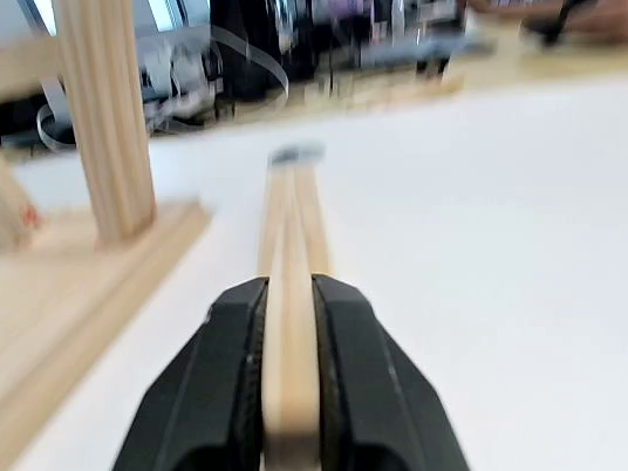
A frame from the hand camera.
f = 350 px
**which one closer to camera, the spot at pixel (120,87) or the spot at pixel (9,229)?**
the spot at pixel (120,87)

**whether the spot at pixel (95,124) is farther from the viewer than the spot at pixel (210,216)
Yes or no?**
no

**Estimate depth: the spot at pixel (34,383).**
5.3 inches

